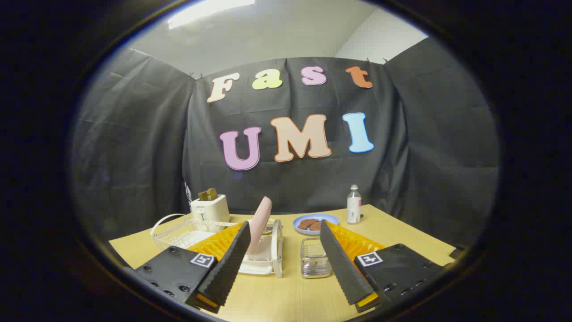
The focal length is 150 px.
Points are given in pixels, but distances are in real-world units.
Operator: How far from point <219, 205> is point <407, 217>?
Robot: 113.3 cm.
Operator: How far is point <265, 89> located from point <292, 256>?
Robot: 109.4 cm.
Operator: If you measured straight from point <388, 192> to point <188, 218> with a ruler, what would you get?
Robot: 123.5 cm.
Operator: Which is farther from the spot the photo was taken from, point <388, 192> or point <292, 256>?
Robot: Point <388, 192>.
Operator: Checking: how far is point <219, 205> from my camera right now?
Robot: 55.2 cm.
